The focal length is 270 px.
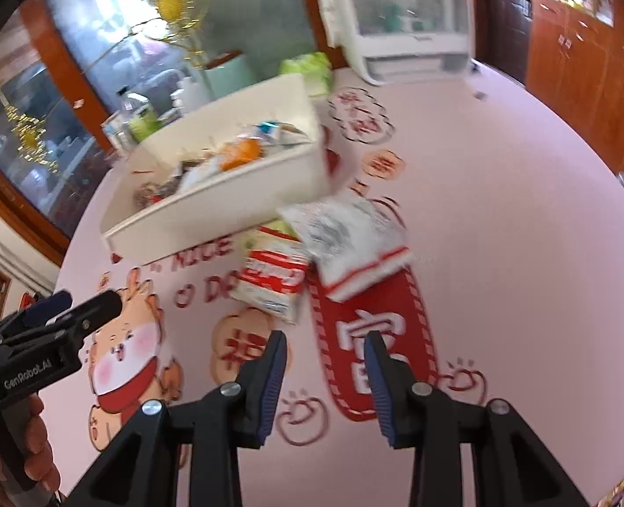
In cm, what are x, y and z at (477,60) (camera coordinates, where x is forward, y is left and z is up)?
(46.9, -42.4, 51.9)

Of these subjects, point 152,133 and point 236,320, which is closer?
point 236,320

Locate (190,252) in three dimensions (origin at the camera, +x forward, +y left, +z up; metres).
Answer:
(0.319, 0.155, 0.002)

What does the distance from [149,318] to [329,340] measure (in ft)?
0.747

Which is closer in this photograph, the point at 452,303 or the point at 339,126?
the point at 452,303

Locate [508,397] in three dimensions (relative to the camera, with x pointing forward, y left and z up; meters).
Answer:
(0.149, -0.157, -0.114)

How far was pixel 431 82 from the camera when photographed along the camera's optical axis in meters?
0.422

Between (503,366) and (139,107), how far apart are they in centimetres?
78.6

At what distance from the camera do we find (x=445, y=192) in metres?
0.269

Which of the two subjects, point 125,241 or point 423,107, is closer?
point 125,241

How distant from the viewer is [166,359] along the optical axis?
0.247 m

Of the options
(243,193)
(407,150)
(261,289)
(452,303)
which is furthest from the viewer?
(407,150)

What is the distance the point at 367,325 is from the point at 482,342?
0.334 feet

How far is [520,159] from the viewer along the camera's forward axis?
0.269 metres

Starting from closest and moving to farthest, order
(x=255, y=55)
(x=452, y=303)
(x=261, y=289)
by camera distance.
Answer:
(x=452, y=303), (x=261, y=289), (x=255, y=55)

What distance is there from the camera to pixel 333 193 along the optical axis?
1.009ft

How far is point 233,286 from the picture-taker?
27.4 cm

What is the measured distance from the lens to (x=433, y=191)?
274mm

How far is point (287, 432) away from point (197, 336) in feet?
0.442

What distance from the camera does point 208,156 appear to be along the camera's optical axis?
1.343 feet

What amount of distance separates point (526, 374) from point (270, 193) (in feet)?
0.963

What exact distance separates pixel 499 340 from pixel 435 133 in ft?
0.953

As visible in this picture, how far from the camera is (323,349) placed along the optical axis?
0.706ft
